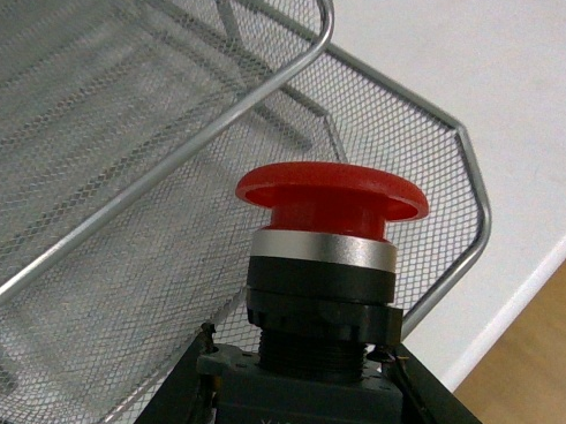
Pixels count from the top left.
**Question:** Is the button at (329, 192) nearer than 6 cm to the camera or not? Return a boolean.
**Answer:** false

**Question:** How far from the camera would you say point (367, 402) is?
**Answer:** roughly 7.6 cm

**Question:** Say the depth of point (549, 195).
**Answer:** roughly 31.7 cm

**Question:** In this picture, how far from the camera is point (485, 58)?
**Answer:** roughly 38.4 cm

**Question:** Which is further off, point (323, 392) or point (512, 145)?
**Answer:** point (512, 145)

